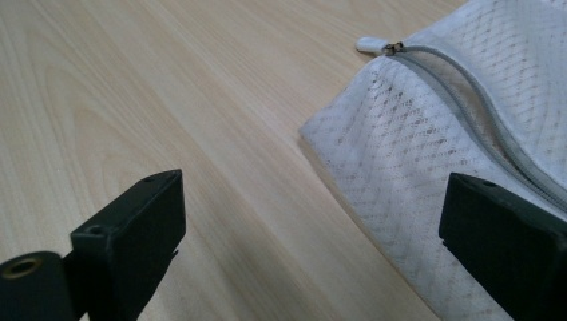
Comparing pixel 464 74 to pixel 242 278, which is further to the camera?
pixel 464 74

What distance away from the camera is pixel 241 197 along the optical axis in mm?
127

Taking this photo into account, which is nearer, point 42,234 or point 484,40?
point 42,234

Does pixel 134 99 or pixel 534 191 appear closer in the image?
pixel 534 191

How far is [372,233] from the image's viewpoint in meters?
0.115

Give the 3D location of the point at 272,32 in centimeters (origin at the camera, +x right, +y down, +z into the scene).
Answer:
(-0.7, -7.7, 17.6)

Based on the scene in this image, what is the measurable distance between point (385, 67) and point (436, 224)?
7.9 cm

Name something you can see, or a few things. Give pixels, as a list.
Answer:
- mesh bag (428, 166)

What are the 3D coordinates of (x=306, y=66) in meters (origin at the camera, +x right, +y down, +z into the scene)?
(0.013, -0.052, 0.162)

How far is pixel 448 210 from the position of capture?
0.087 metres

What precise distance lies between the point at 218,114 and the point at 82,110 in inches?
2.91

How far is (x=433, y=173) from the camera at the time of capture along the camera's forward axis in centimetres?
12.4

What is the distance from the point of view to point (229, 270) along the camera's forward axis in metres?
0.112

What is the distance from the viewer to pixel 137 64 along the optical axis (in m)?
0.168

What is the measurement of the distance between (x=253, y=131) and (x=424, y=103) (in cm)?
8.0

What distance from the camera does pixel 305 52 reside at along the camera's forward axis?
167 mm

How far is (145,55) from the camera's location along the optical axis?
0.171 m

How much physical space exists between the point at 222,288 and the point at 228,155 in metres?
0.057
